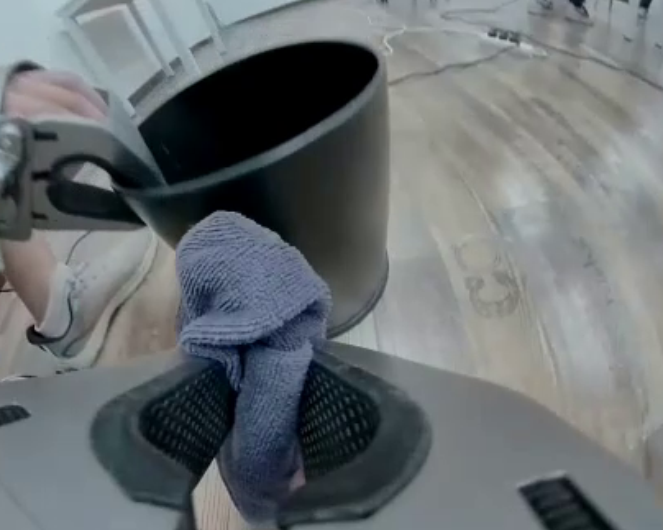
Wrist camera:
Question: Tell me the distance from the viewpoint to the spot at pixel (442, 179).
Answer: 15.7 in

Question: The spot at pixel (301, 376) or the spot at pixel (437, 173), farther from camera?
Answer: the spot at pixel (437, 173)

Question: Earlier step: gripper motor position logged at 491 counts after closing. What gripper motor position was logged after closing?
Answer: The gripper motor position was logged at 491 counts.

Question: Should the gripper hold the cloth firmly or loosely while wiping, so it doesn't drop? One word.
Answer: Firmly

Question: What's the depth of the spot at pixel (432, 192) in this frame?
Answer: 15.3 in

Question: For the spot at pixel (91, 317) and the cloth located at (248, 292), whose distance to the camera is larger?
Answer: the spot at pixel (91, 317)

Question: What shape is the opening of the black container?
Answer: The container's opening is round.

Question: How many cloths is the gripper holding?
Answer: The gripper is holding one cloth.

